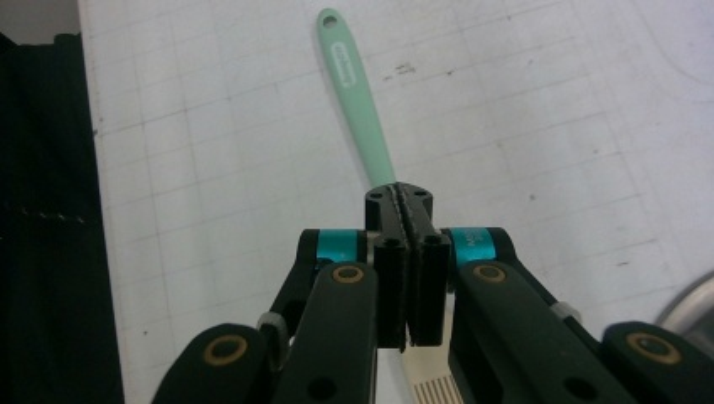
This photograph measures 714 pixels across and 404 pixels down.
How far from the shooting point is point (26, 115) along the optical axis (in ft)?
1.100

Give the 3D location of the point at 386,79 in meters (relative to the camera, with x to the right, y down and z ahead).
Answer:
(0.014, -0.058, 0.176)

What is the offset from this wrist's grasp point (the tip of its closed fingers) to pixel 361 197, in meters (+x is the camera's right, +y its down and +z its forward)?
(-0.007, -0.008, 0.055)

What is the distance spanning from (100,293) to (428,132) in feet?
0.976

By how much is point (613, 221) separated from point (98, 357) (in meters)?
0.361

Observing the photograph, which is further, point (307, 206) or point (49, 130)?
point (49, 130)

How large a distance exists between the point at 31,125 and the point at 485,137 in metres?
0.397

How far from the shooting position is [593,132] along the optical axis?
0.162 m

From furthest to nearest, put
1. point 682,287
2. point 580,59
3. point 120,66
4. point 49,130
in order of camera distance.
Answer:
point 49,130
point 120,66
point 580,59
point 682,287

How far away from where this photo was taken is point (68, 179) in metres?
0.329

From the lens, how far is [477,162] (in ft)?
0.541

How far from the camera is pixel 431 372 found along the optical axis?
0.151m

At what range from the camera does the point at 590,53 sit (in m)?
0.168

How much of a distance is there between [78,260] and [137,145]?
0.599ft

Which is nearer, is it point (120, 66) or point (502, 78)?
point (502, 78)

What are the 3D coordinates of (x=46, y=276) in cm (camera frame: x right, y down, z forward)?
(-24.2, 5.9, 28.3)

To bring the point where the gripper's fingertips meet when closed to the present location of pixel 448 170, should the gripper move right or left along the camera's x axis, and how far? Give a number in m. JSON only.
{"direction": "right", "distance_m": 0.033}

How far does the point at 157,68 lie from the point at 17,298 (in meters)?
0.215

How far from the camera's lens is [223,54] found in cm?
18.8

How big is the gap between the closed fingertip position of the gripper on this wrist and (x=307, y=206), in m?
0.065

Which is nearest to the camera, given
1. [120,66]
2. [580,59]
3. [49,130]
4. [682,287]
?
[682,287]

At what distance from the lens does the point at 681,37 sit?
0.165m

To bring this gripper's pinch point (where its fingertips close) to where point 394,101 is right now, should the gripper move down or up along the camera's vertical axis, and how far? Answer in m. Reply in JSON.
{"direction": "up", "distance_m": 0.054}

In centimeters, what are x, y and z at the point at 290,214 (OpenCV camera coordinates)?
(-3.1, 0.6, 17.0)

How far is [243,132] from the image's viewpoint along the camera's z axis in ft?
0.588

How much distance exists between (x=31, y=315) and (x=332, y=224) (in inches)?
10.40

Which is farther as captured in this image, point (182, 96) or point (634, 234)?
point (182, 96)
